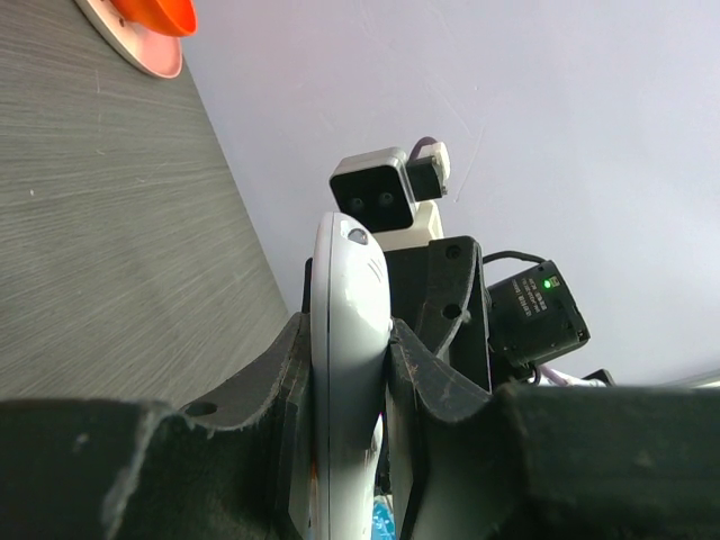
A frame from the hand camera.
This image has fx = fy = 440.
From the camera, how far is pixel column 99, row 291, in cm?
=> approx. 32 cm
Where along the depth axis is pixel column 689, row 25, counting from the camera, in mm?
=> approx. 586 mm
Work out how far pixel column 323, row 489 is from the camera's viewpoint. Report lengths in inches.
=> approx. 4 in
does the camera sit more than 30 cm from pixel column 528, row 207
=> yes
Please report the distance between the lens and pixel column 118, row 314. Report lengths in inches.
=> approx. 13 in
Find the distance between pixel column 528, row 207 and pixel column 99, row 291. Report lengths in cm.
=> approx. 58 cm
